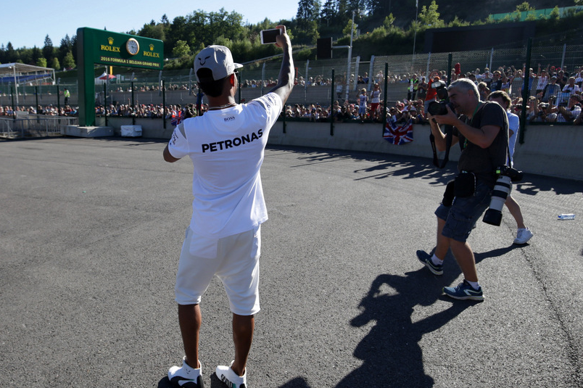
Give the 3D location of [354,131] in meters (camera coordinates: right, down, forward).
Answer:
(2.18, -2.32, 15.85)

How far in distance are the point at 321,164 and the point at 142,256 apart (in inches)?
314

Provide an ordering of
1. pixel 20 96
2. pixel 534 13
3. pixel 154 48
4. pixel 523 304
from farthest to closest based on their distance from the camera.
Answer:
pixel 534 13, pixel 20 96, pixel 154 48, pixel 523 304

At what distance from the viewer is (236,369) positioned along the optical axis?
2.64 meters

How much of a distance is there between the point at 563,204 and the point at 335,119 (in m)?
9.68

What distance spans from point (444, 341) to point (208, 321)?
1.81 m

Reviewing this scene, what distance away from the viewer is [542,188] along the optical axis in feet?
30.0

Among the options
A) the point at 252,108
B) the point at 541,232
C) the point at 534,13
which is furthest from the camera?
the point at 534,13

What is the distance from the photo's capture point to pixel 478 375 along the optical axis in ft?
10.0

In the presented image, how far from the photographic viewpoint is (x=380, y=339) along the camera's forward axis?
3401 millimetres

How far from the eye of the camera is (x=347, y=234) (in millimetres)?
5824

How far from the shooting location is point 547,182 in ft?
32.4

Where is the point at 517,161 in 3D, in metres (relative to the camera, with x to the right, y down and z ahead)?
(5.44, -0.85, 11.33)

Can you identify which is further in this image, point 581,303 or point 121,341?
point 581,303

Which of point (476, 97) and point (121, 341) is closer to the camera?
point (121, 341)

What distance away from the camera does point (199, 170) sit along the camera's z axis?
2324mm

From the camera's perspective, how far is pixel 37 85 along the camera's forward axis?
29.0m

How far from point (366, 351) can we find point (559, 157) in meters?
9.50

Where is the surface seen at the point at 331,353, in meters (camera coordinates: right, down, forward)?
(0.25, 1.12, 3.16)

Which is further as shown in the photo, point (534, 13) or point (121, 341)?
point (534, 13)

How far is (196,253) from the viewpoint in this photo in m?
2.36

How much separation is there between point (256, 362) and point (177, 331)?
0.73 m

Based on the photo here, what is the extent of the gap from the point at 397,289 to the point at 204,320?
190cm
